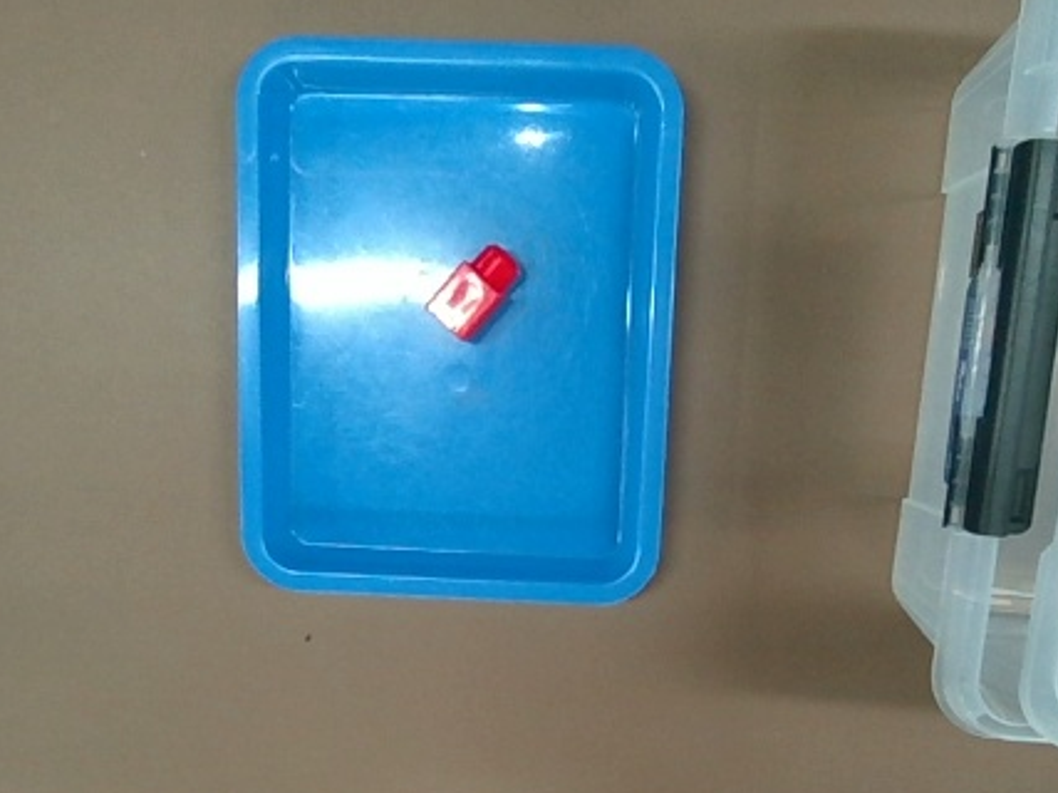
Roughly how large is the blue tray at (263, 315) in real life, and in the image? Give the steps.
Real size: about 33.0 cm
Edge pixels: (448, 598), (463, 45)
Size in pixels = sqrt((463 - 448)^2 + (598 - 45)^2) = 553 px
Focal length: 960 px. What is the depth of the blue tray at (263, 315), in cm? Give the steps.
Distance from the camera = focal length * real size / size in pixels = 960 * 33.0 / 553 = 57.3 cm
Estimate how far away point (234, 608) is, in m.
0.64
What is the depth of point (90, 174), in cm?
59.6
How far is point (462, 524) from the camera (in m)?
0.63
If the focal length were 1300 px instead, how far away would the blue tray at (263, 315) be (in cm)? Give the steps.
Distance from the camera = focal length * real size / size in pixels = 1300 * 33.0 / 553 = 77.6 cm
